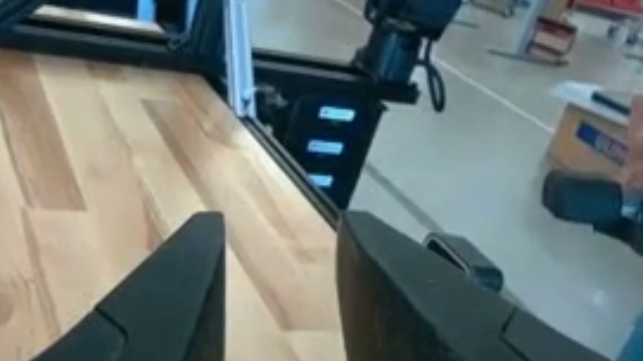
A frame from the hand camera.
<question>What depth does the camera see the spot at pixel (110, 340) at?</question>
<answer>2.7 in.</answer>
<question>What is the depth value of the spot at pixel (383, 314)?</question>
<answer>3.4 in.</answer>
<question>Compute the depth of the spot at pixel (523, 274) in camera coordinates.</question>
<answer>105.8 in.</answer>
<question>how far is the spot at pixel (561, 293) from the spot at pixel (198, 138) in real life</question>
<answer>87.0 in.</answer>
<question>When you look at this photo, can you tell me which of the two, the spot at pixel (198, 138) or the spot at pixel (561, 293), is positioned farther away from the camera that took it?</question>
<answer>The spot at pixel (561, 293).</answer>
